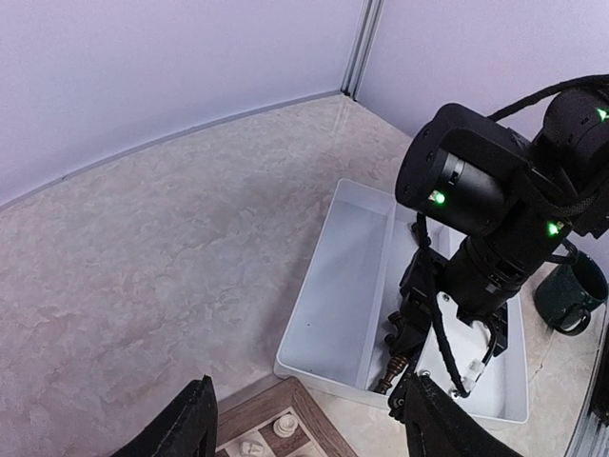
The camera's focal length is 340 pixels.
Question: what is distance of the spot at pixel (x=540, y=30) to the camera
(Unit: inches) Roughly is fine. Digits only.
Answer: 16

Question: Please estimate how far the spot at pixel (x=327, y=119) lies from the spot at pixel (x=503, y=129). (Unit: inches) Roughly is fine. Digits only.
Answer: 19

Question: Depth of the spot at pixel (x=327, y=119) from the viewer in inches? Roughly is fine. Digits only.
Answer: 25

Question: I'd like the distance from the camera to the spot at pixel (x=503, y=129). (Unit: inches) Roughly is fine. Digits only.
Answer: 7

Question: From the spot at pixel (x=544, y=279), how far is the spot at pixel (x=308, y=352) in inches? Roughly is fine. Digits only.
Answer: 14

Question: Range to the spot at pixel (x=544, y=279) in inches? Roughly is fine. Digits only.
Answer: 16

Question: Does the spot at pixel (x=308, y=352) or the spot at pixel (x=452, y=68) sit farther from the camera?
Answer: spot at pixel (x=452, y=68)

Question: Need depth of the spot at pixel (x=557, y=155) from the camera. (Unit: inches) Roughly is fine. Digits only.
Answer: 6

